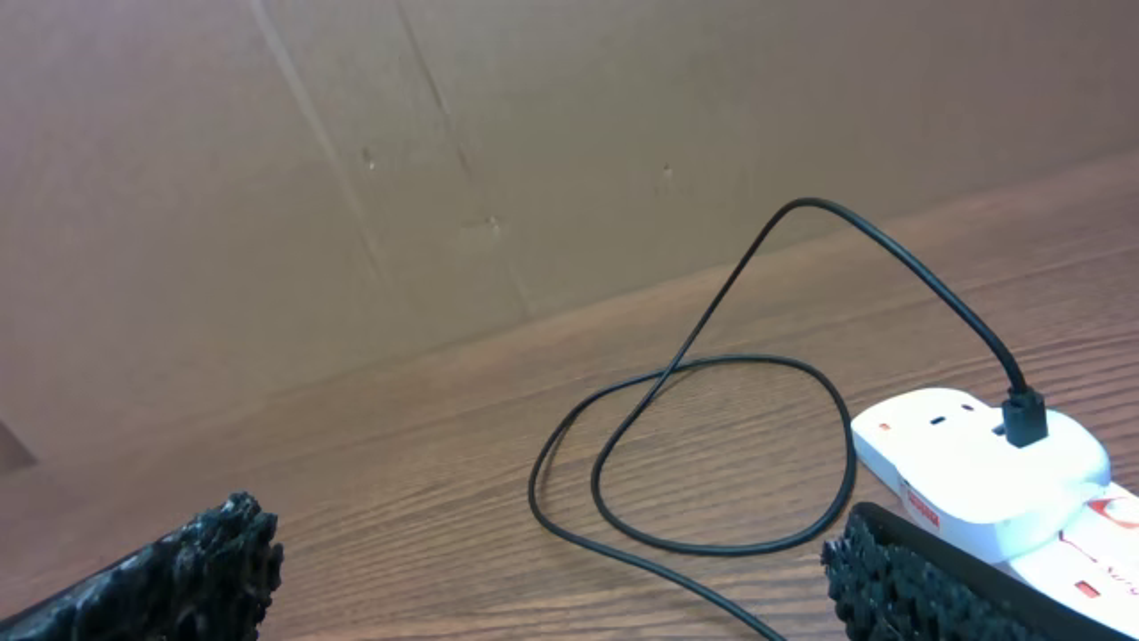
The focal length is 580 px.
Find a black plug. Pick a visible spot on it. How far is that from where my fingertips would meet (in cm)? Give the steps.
Where the fingertips would meet: pixel (563, 529), depth: about 9.5 cm
Black plug: pixel (1025, 419), depth: about 22.1 cm
Ahead = object depth - fingertip depth = 22.1 - 9.5 = 12.6 cm
Right of the fingertips: about 17.8 cm
Down from the fingertips: about 0.5 cm
Distance = sqrt(ahead^2 + right^2 + down^2) = sqrt(12.6^2 + 17.8^2 + 0.5^2) = 21.8 cm
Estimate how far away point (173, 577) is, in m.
0.069
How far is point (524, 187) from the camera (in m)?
0.601
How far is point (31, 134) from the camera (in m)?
0.641
